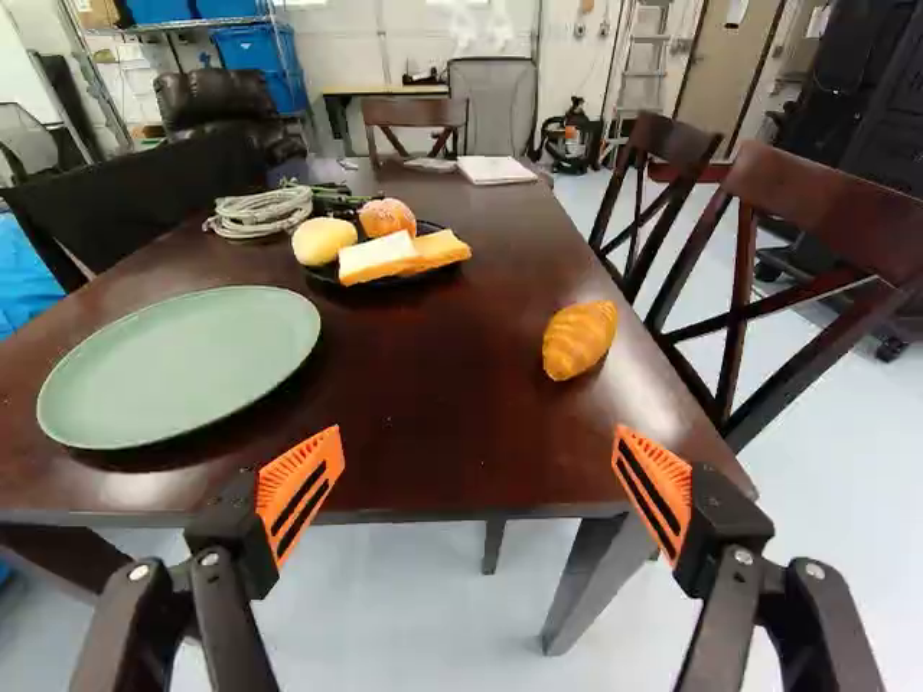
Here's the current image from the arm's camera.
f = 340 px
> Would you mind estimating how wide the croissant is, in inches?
2.9 in wide.
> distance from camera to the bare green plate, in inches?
I'd say 13.7 in.
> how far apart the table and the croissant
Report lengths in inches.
It comes to 4.8 in.
